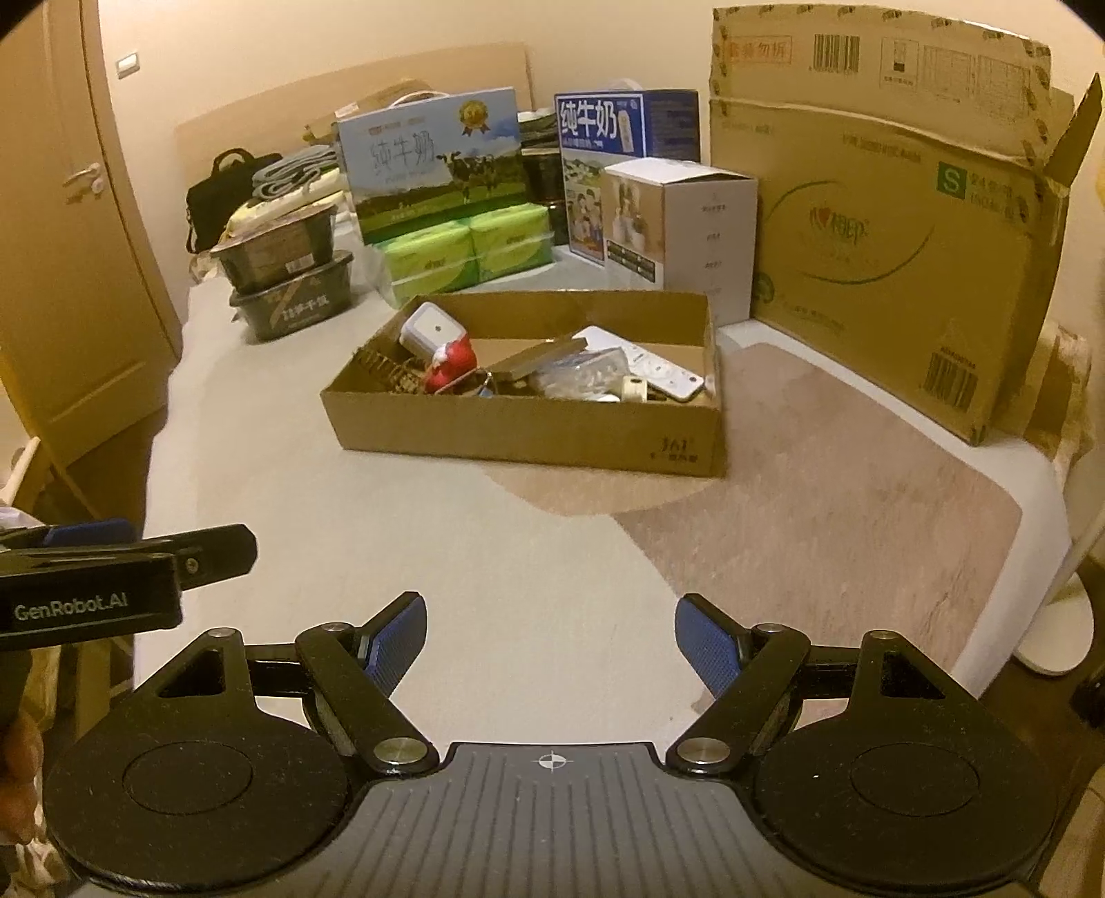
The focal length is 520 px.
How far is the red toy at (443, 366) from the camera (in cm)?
51.1
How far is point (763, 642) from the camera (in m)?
0.089
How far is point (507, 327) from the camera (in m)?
0.571
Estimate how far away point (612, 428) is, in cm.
37.7
